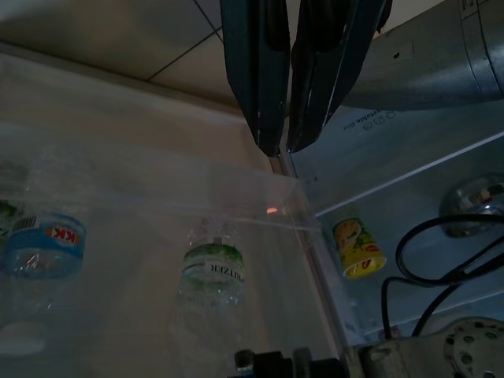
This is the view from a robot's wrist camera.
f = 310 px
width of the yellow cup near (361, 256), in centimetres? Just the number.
6.7
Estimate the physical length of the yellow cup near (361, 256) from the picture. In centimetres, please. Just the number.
10.8
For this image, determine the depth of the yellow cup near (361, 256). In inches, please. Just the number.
22.2
